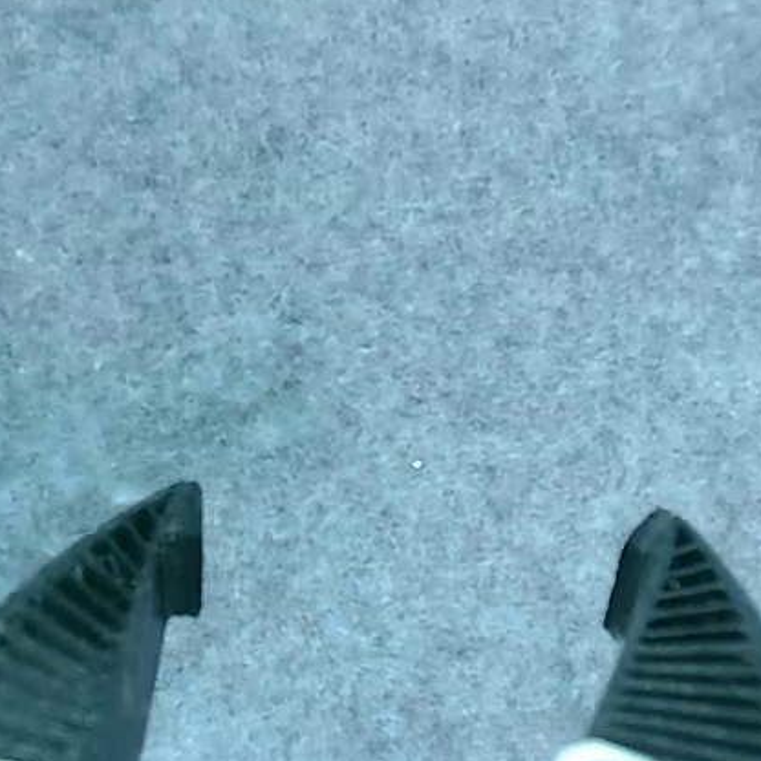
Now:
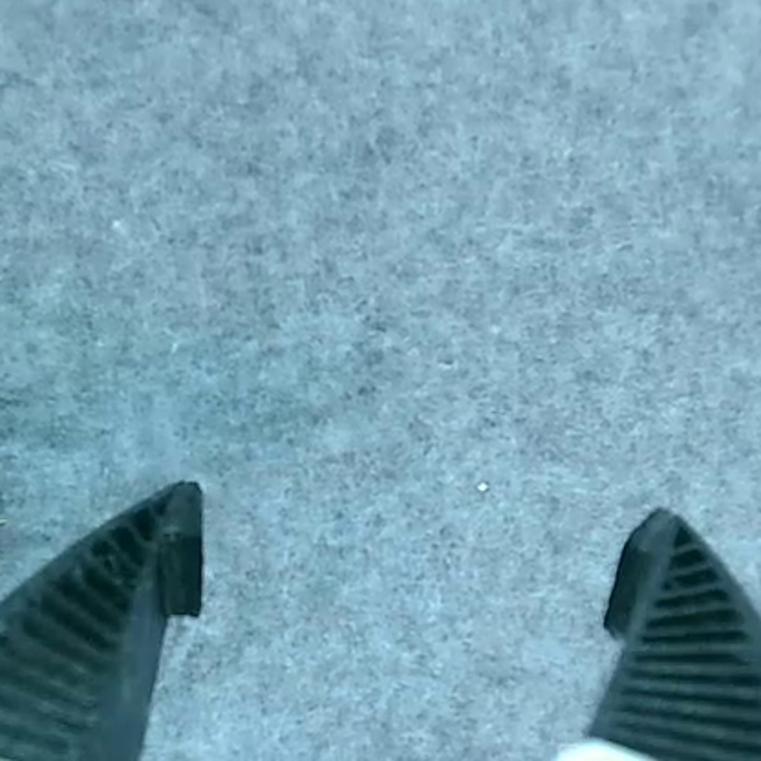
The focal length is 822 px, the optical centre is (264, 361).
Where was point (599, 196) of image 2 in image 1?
[493, 165]
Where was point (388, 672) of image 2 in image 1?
[348, 657]
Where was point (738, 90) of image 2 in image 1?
[616, 43]
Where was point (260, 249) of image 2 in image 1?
[168, 259]
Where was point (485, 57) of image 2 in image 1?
[363, 44]
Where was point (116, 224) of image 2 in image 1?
[22, 252]
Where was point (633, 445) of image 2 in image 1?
[561, 404]
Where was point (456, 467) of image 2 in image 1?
[388, 447]
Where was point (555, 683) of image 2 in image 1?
[514, 648]
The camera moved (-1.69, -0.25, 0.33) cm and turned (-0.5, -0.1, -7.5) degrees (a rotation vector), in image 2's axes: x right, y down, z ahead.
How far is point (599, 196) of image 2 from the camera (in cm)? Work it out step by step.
Same point in image 1: (493, 165)
Lens distortion: small
With the camera's turn undone = (493, 165) rotated by (0.5, 0.1, 7.5) degrees = (519, 189)
Parallax in x = 519 - 599 = -80 px
Pixels from centre = 519 - 264 = 255 px
Depth = (focal length · move right - pixels from centre · move ahead) / parallax = (822 · (-1.69) - 255 · 0.33) / (-80) = (-1389.18 - 84.15) / (-80) = -1473.33 / (-80) = 18.4 cm
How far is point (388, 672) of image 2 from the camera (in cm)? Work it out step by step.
Same point in image 1: (348, 657)
Lens distortion: small
With the camera's turn undone = (348, 657) rotated by (0.5, 0.1, 7.5) degrees = (310, 657)
Parallax in x = 310 - 388 = -78 px
Pixels from centre = 310 - 264 = 46 px
Depth = (focal length · move right - pixels from centre · move ahead) / parallax = (822 · (-1.69) - 46 · 0.33) / (-78) = (-1389.18 - 15.18) / (-78) = -1404.36 / (-78) = 18.0 cm
